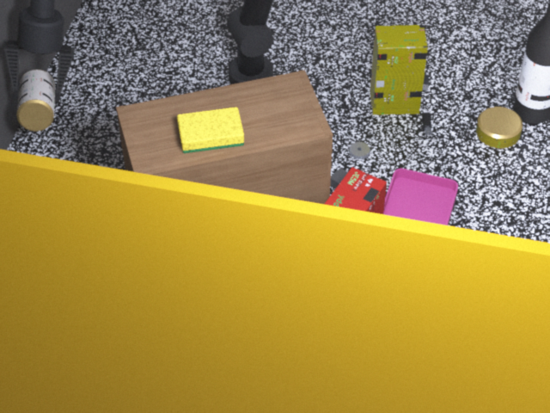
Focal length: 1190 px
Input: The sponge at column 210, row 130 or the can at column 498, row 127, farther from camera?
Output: can
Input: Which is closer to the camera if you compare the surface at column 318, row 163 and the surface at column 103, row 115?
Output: surface at column 318, row 163
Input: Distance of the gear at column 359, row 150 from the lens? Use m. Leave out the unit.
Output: 2.26
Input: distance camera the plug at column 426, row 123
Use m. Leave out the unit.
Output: 2.29
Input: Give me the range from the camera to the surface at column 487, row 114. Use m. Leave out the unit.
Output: 2.28
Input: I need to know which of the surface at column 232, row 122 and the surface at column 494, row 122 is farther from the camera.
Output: surface at column 494, row 122
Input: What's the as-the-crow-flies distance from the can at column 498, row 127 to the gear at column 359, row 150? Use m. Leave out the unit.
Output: 0.27
